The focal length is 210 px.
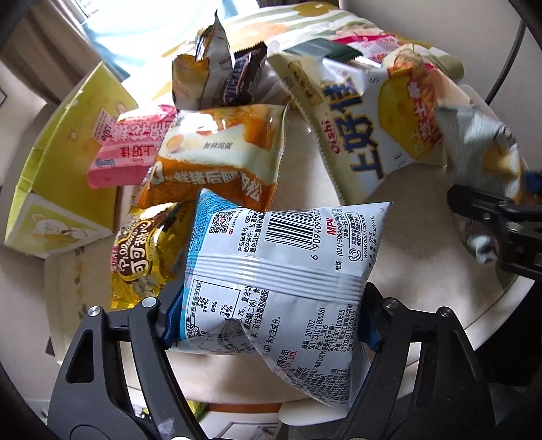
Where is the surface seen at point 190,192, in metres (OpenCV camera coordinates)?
(-0.054, -0.009, 0.134)

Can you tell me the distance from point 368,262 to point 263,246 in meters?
0.04

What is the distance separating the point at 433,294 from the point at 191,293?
14.8 cm

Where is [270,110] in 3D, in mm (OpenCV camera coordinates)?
(0, -70, 142)

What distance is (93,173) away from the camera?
0.16 meters

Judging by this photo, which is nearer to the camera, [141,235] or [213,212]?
[213,212]

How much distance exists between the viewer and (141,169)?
171mm

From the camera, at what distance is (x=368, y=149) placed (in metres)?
0.10

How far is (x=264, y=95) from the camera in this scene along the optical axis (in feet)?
0.51

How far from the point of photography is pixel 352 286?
6.8 cm

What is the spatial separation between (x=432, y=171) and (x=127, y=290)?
0.26 metres

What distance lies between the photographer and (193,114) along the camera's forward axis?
145 millimetres

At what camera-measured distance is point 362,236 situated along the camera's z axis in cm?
7.6

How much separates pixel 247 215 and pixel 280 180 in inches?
3.43

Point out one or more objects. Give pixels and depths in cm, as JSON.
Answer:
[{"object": "desk", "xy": [423, 298], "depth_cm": 10.2}, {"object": "blue-and-white foil snack bag", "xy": [281, 267], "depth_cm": 7.0}]

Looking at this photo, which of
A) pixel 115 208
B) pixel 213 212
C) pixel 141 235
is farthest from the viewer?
pixel 115 208

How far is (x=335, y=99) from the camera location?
91 mm

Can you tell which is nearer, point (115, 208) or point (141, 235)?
point (141, 235)
